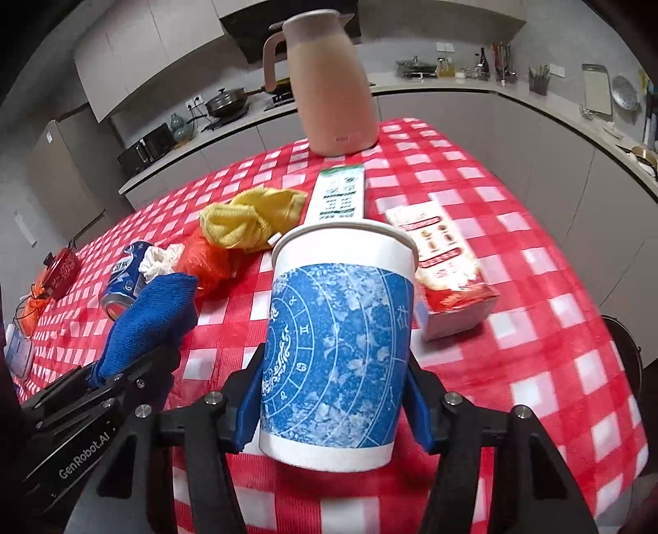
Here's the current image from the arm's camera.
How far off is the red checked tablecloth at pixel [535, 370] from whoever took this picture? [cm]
12.3 centimeters, roughly.
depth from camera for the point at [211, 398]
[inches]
Looks like 2.8 inches.
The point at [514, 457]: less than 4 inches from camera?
yep
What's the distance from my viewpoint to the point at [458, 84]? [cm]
About 112.7 centimeters from the camera.
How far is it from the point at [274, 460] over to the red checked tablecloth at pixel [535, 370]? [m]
About 0.184 meters, straight-line.
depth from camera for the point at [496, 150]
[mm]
It's 1382 millimeters away.
